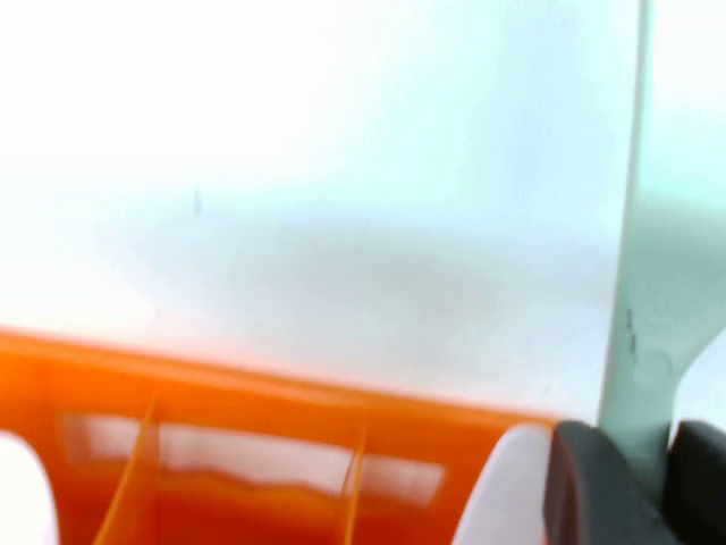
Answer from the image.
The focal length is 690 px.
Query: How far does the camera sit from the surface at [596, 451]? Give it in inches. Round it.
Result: It's about 4 inches away.
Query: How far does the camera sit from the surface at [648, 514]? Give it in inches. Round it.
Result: It's about 3 inches away.
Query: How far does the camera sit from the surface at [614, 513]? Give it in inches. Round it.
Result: It's about 3 inches away.
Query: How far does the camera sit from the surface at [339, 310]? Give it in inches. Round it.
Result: It's about 9 inches away.
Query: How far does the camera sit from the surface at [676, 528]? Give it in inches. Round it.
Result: It's about 4 inches away.
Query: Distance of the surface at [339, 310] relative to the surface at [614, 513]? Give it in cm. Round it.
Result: That's roughly 16 centimeters.
